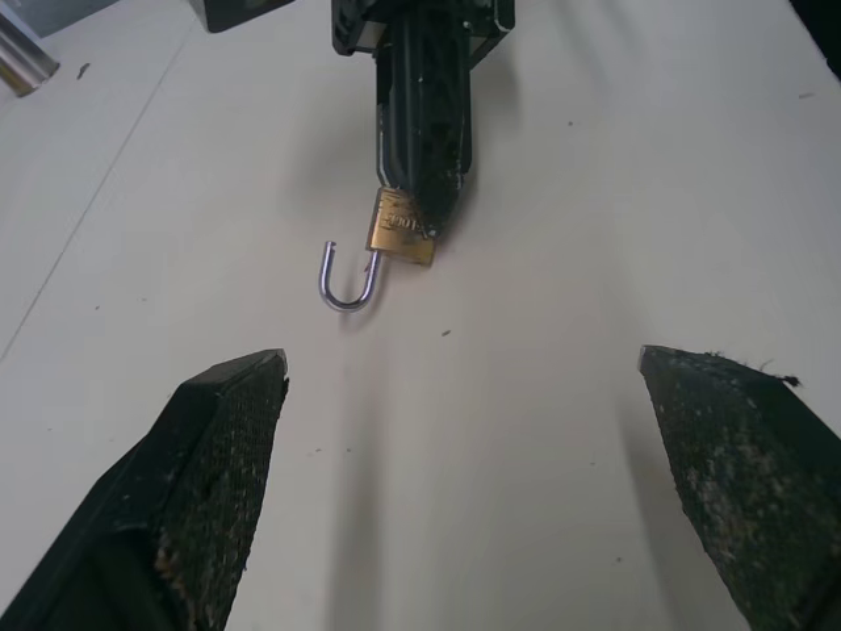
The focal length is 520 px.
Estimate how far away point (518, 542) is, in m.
0.125
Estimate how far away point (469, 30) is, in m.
0.165
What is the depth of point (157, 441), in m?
0.066
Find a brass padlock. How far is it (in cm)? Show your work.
Position in the image: (396, 235)
Edges: (398, 257), (411, 199)
Size in the image = sqrt((411 - 398)**2 + (257 - 199)**2) = 59 px
Actual size ~ 2.0 cm
Depth = focal length * actual size / size in the image = 520 * 2.0 / 59 = 17.6 cm
